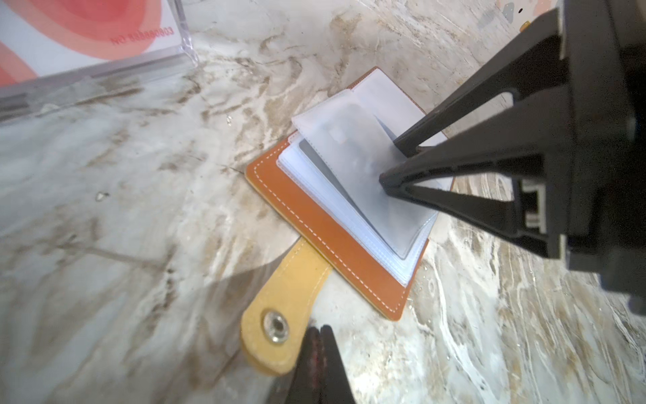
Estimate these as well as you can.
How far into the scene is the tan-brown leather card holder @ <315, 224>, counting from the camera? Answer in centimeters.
The distance from the camera to the tan-brown leather card holder @ <315, 224> is 11.4 cm.

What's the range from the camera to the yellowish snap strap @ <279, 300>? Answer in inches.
From the lens, the yellowish snap strap @ <279, 300> is about 3.3 in away.

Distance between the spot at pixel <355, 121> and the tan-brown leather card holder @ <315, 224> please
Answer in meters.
The 3D distance between the spot at pixel <355, 121> and the tan-brown leather card holder @ <315, 224> comes to 0.073 m.

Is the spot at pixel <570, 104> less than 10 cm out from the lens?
yes

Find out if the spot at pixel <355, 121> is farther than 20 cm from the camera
no

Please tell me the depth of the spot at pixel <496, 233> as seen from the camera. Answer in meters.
Relative to the camera, the spot at pixel <496, 233> sits at a depth of 0.106 m.

